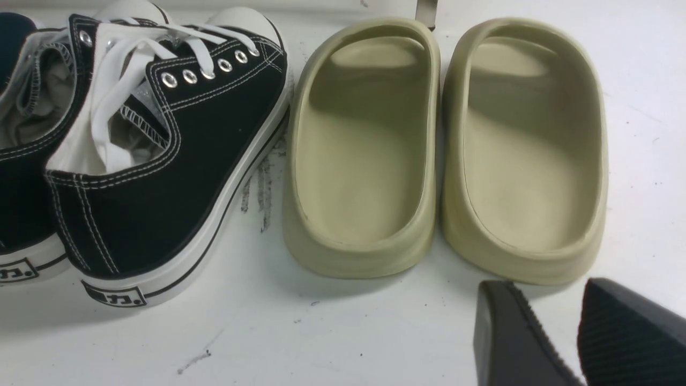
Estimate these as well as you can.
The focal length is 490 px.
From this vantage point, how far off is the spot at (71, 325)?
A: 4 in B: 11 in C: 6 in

B

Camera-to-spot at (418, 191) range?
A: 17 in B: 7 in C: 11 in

C

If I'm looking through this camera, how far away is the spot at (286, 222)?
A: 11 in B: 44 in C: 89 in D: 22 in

A

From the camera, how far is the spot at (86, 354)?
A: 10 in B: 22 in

A

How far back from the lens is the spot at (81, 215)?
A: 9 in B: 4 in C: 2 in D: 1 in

A

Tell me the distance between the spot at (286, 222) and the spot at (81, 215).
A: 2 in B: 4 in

B

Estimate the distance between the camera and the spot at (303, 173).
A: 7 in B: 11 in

B

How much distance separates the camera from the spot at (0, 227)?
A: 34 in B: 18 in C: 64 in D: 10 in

D

